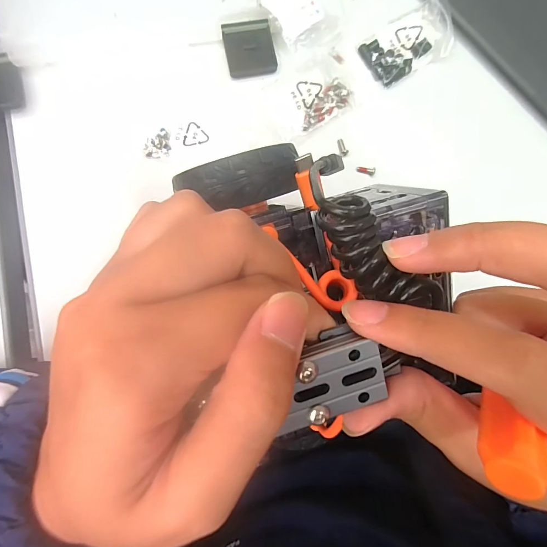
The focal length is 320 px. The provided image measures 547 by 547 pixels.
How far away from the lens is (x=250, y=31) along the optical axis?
0.248 m

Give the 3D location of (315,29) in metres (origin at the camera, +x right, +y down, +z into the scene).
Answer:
(0.032, -0.186, 0.246)

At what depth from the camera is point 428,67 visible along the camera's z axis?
10.45 inches

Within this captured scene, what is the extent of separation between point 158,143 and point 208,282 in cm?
19.6

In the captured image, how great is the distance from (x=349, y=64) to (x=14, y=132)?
0.264 metres

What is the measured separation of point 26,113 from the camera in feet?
0.770

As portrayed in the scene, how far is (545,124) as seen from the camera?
0.854 ft

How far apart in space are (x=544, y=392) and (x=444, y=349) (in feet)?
0.076

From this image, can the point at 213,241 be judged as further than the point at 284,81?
No

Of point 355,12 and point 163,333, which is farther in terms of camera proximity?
point 355,12

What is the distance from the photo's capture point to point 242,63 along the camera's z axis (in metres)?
0.248

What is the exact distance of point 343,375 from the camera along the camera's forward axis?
0.330 ft

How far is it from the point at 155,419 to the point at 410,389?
0.082 meters

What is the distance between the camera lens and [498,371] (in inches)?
3.24

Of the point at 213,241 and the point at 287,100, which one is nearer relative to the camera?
the point at 213,241

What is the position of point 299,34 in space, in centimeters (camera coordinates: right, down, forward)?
(2.0, -17.9, 24.1)

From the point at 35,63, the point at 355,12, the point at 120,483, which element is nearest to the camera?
the point at 120,483

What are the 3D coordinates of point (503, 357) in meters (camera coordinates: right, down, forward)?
(0.058, 0.021, 0.082)

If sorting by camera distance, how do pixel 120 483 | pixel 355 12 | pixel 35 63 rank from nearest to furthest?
pixel 120 483 < pixel 35 63 < pixel 355 12

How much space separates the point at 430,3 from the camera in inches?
10.14

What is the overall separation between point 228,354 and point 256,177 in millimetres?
85

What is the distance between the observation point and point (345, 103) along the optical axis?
0.255 meters
